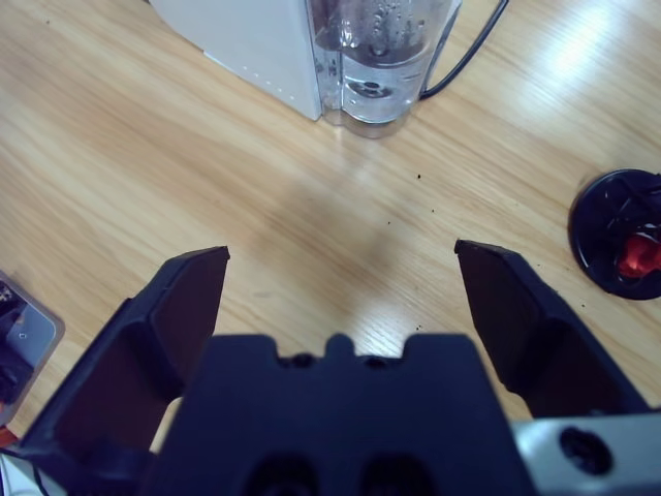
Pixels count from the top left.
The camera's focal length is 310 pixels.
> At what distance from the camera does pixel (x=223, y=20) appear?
0.208 m.
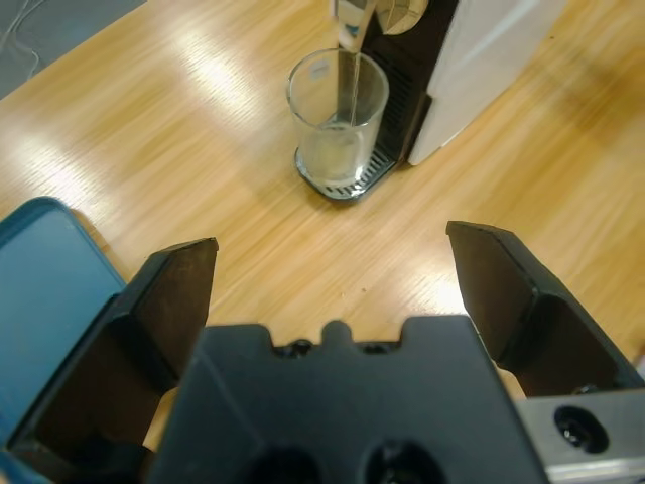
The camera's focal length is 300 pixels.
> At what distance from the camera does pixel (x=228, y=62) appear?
0.356 m.
